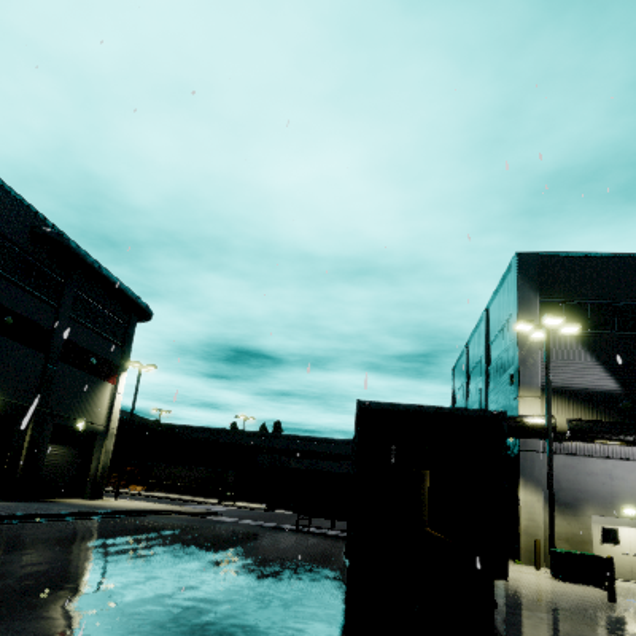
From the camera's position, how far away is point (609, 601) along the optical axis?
13836 mm

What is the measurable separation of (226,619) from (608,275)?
24.8 metres

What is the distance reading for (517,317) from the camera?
2578 cm

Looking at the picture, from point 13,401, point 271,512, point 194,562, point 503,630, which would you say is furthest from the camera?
point 271,512

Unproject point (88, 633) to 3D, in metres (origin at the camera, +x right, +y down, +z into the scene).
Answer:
(-3.26, 4.49, 6.71)

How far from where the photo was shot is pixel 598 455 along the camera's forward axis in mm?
23324

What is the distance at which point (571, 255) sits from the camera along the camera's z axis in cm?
2674

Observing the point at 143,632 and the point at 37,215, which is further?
the point at 37,215

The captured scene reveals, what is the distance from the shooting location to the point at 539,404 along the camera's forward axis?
24.2 metres

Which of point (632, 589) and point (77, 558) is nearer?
point (77, 558)

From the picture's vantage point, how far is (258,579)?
12.4 meters

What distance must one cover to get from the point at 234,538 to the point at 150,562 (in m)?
9.11

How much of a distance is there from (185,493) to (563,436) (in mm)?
58205

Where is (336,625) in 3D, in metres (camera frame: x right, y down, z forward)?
(0.32, 5.60, 8.85)

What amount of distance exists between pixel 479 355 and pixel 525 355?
11.8 metres

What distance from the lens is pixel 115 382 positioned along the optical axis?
35349mm

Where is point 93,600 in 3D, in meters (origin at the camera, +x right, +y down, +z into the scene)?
(-4.02, 5.06, 8.50)

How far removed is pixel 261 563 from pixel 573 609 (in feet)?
27.7

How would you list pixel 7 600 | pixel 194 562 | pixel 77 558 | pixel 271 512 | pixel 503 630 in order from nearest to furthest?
pixel 7 600 < pixel 503 630 < pixel 77 558 < pixel 194 562 < pixel 271 512

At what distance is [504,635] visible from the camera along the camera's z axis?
337 inches

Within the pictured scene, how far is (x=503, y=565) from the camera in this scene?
27.7 ft

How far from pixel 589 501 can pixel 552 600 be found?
11308mm

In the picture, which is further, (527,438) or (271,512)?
(271,512)
